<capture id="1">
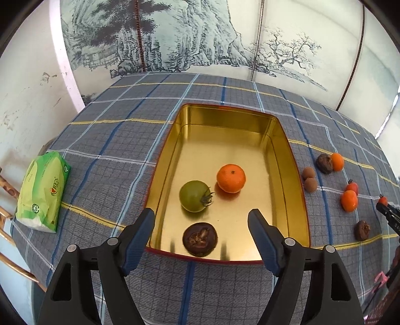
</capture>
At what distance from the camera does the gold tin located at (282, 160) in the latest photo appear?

About 22 cm

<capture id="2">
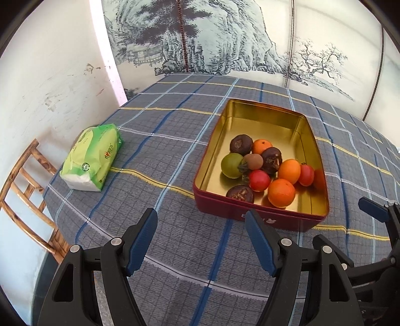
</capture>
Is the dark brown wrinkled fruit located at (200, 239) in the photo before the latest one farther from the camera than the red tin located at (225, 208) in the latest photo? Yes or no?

No

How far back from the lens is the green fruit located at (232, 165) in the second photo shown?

About 21 cm

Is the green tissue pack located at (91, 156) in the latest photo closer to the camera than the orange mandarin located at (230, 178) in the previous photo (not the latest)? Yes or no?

No

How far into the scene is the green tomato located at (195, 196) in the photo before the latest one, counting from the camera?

About 17 cm

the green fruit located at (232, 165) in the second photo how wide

About 3 cm

